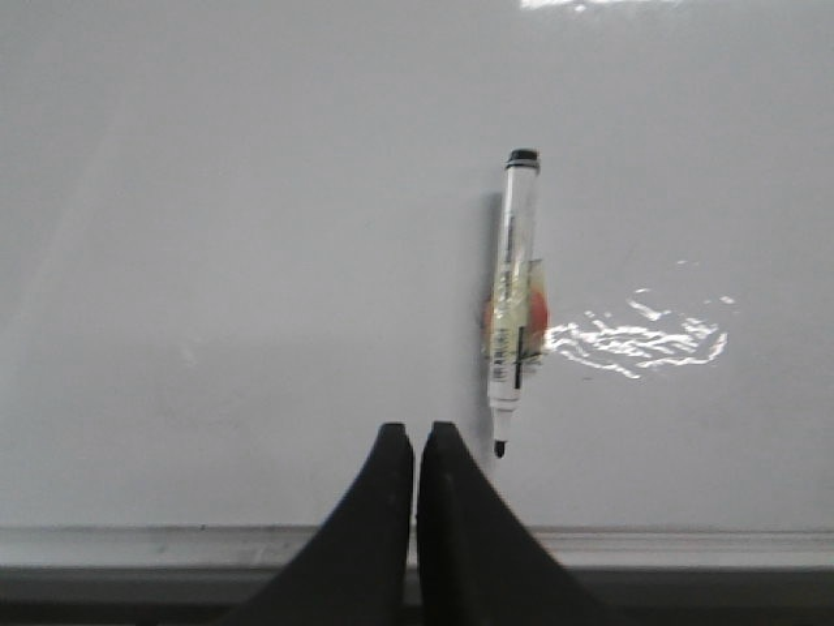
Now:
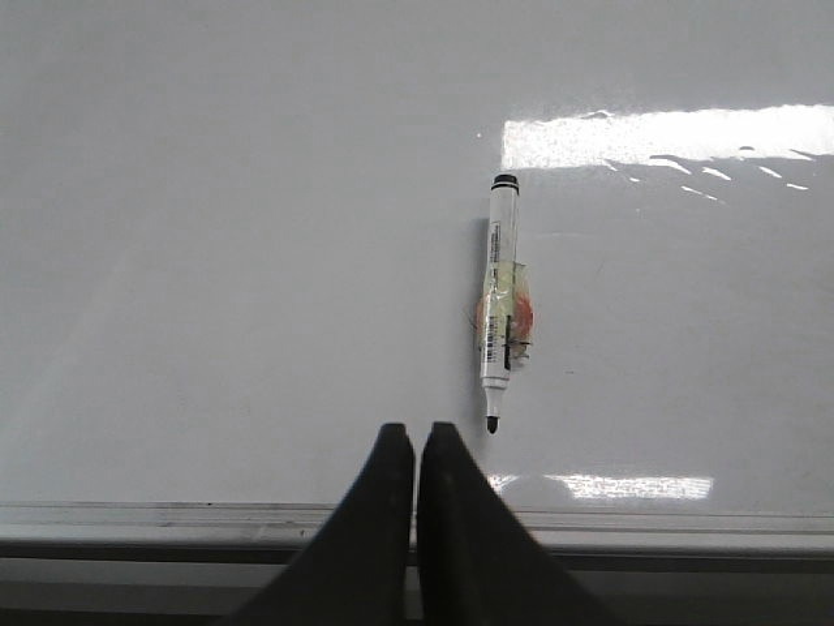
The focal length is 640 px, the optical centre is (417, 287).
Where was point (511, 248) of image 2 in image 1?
[527, 244]
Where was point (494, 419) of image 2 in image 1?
[502, 443]
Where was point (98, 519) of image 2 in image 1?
[88, 543]
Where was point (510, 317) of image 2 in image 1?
[522, 328]
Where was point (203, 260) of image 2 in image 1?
[172, 250]
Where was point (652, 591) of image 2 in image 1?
[661, 606]
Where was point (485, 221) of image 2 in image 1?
[498, 198]
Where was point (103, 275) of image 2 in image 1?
[60, 270]
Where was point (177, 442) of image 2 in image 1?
[163, 461]
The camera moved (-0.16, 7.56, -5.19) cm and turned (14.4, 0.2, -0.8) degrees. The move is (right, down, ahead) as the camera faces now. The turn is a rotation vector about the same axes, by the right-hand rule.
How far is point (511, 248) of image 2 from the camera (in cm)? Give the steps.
Same point in image 1: (527, 244)
Lens distortion: small
With the camera's turn undone = (527, 244) rotated by (-14.4, -0.2, 0.8) degrees = (526, 408)
Shift in y = 408 - 248 = 160 px
Pixels from centre = 408 - 287 = 121 px
Depth = (focal length * move down - pixels from centre * move ahead) / shift = (640 * 7.56 - 121 * (-5.19)) / 160 = (4838.4 - (-627.99)) / 160 = 5466.39 / 160 = 34.2 cm
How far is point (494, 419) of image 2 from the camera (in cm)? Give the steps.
Same point in image 1: (502, 443)
Lens distortion: small
With the camera's turn undone = (502, 443) rotated by (-14.4, -0.2, 0.8) degrees = (505, 630)
Shift in y = 630 - 419 = 211 px
Pixels from centre = 630 - 287 = 343 px
Depth = (focal length * move down - pixels from centre * move ahead) / shift = (640 * 7.56 - 343 * (-5.19)) / 211 = (4838.4 - (-1780.17)) / 211 = 6618.57 / 211 = 31.4 cm
